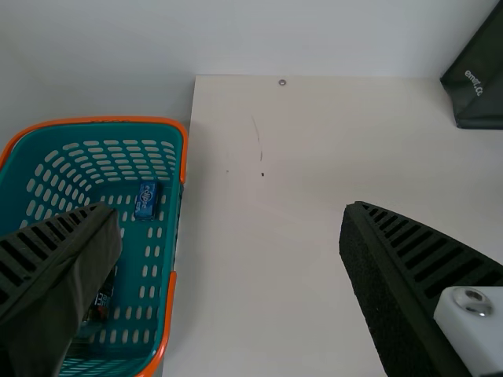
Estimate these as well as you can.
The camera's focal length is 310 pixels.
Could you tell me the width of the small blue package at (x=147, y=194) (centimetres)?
4.1 cm
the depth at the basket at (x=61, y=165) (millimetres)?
Looks like 535 mm.
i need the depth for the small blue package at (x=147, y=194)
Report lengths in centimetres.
Around 61.2 cm.
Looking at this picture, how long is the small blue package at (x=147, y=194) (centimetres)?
Best guess, 7.9 cm.
